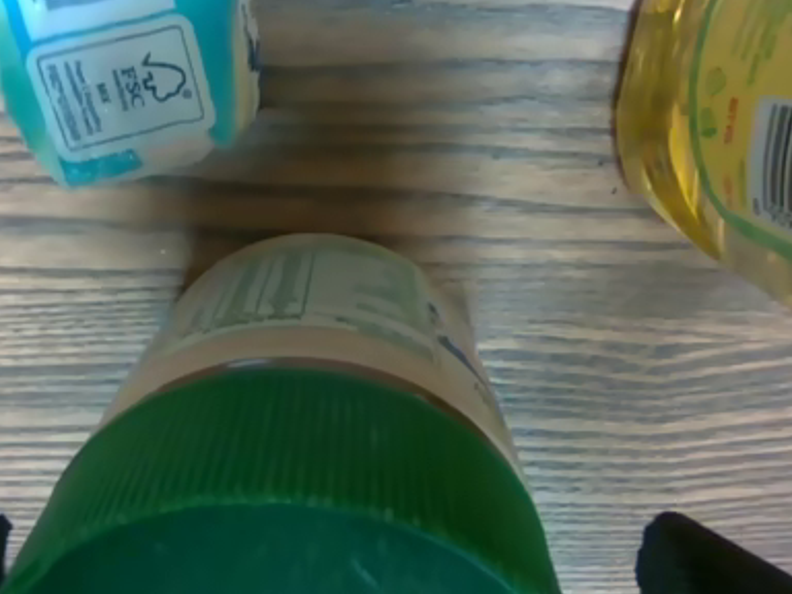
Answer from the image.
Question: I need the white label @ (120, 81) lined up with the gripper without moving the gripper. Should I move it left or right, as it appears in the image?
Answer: right

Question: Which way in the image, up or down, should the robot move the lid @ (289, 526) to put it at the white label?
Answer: up

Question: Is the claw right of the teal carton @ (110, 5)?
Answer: Yes.

